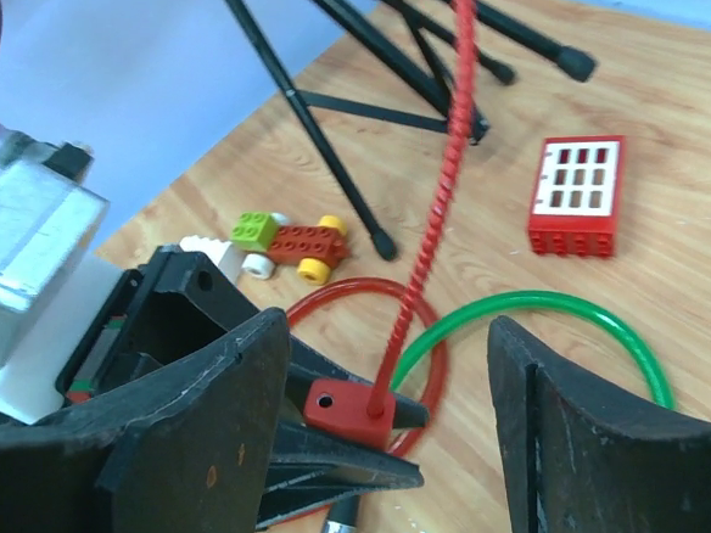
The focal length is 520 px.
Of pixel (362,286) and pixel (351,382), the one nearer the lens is pixel (351,382).
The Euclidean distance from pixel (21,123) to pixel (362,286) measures 442mm.
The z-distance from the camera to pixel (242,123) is 682mm.
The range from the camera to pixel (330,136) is 593mm.
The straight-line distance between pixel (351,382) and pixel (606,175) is 276mm.
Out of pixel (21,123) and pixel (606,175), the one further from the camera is pixel (21,123).
